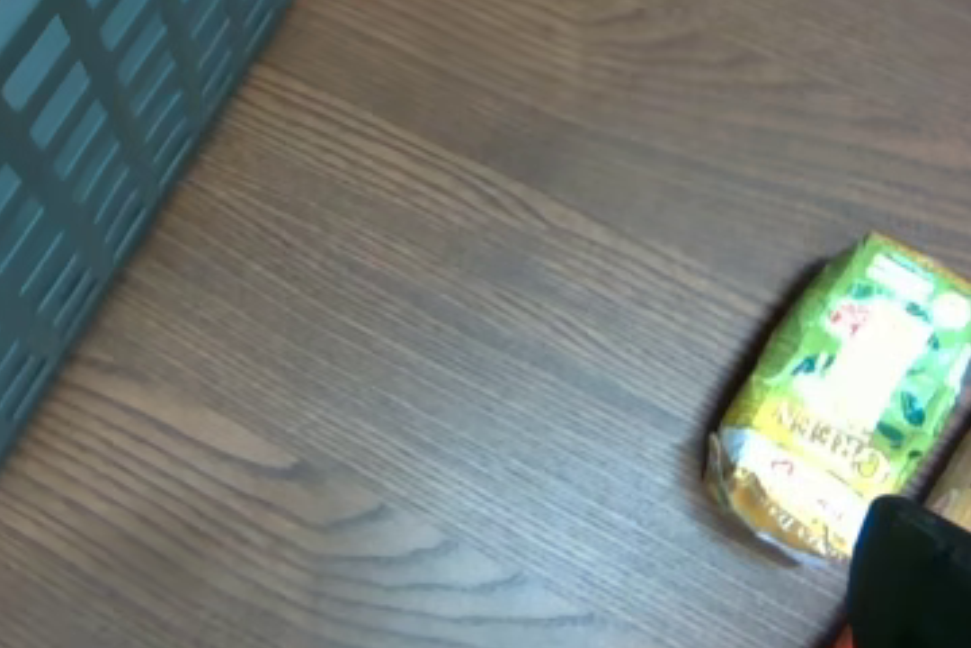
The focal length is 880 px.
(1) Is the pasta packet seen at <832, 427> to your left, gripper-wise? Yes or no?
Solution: no
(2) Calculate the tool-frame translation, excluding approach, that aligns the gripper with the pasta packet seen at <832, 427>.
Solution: right: 18.0 centimeters, down: 14.7 centimeters
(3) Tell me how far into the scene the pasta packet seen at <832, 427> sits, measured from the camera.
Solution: 34.4 centimeters
